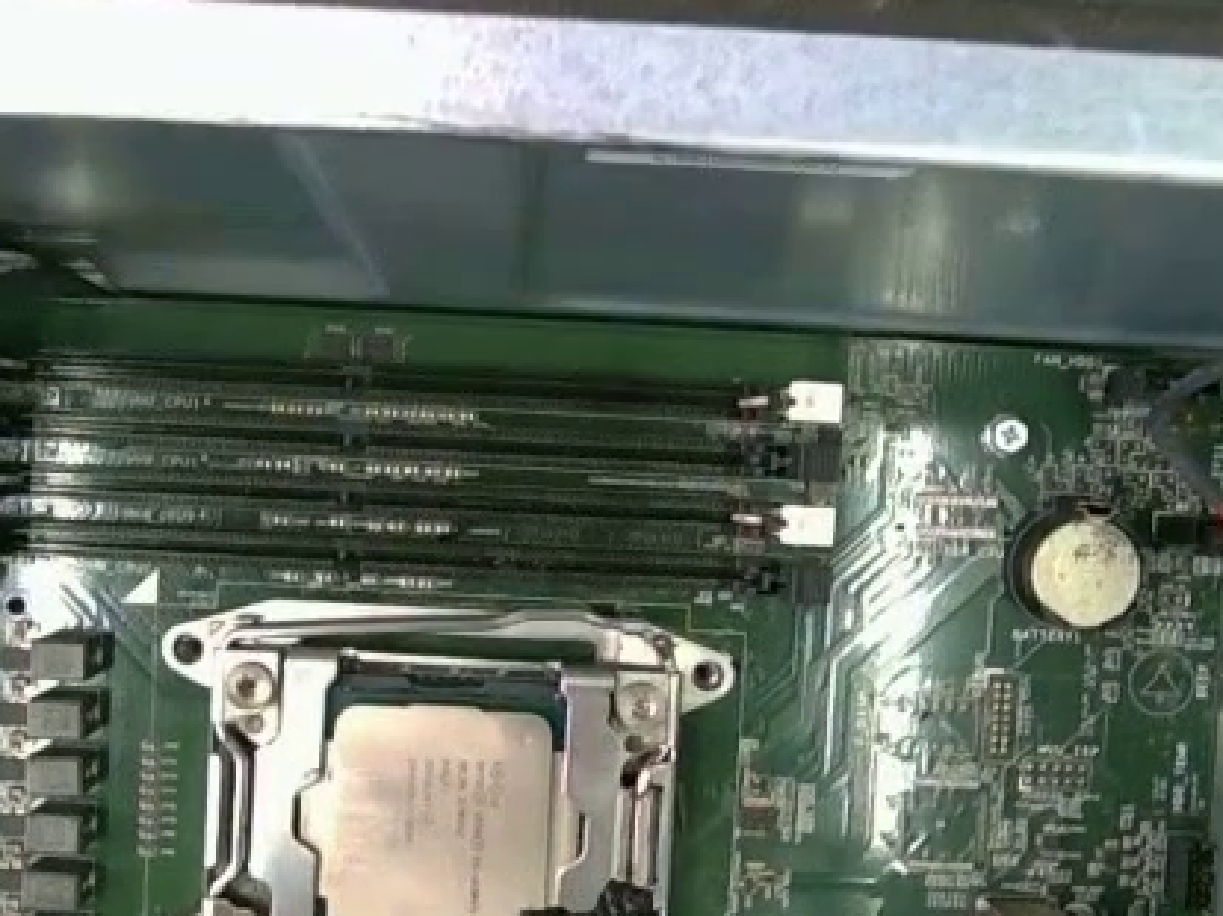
Would it be false to say the cpu is to the right of the round coin cell battery @ (x=1076, y=562) from the camera's view?
A: no B: yes
B
If the round coin cell battery @ (x=1076, y=562) is tapped gently on its left side as the camera sees it, so it shifts a bit, are the cpu and the round coin cell battery @ (x=1076, y=562) closer together or further apart afterwards?
A: closer together B: further apart
B
